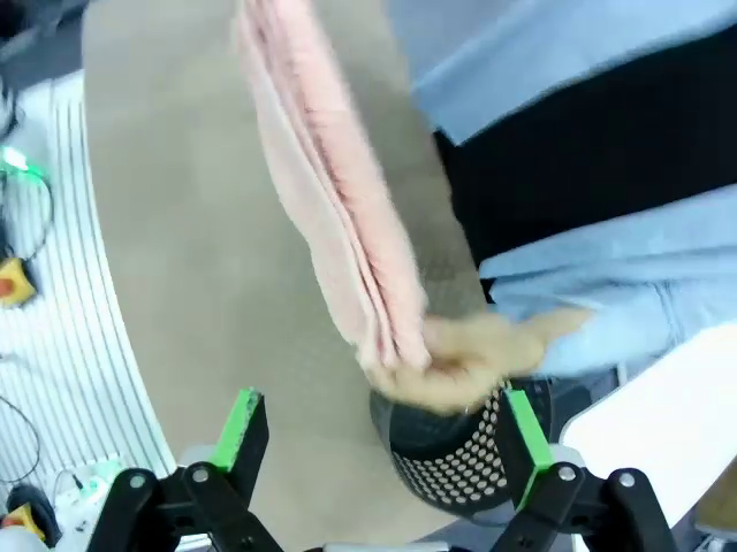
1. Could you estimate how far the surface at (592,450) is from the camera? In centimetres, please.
78.2 cm.
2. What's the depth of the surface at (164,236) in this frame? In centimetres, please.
60.1 cm.
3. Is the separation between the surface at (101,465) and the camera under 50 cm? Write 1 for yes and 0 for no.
0
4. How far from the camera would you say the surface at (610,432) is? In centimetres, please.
79.8 cm.
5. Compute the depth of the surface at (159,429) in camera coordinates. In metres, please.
0.705 m.
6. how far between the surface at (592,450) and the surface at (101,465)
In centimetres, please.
104.0 cm.
